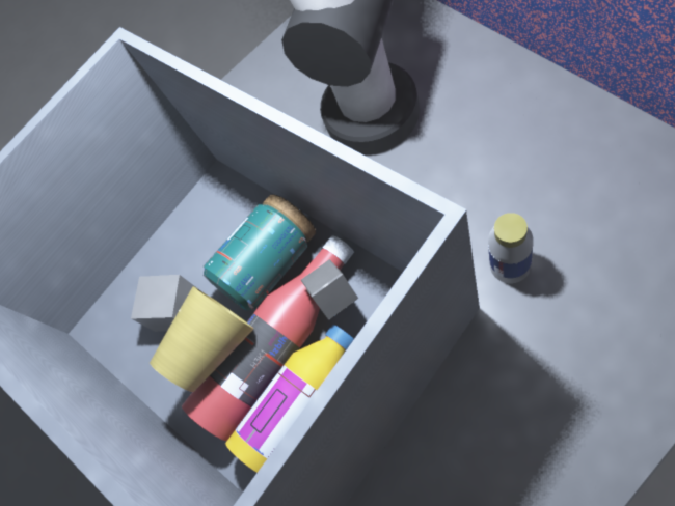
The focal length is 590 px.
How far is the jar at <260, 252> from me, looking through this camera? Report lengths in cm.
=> 62.4 centimetres
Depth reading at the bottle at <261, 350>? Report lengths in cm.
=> 59.2 centimetres
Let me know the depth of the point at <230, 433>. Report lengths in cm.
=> 59.0 centimetres
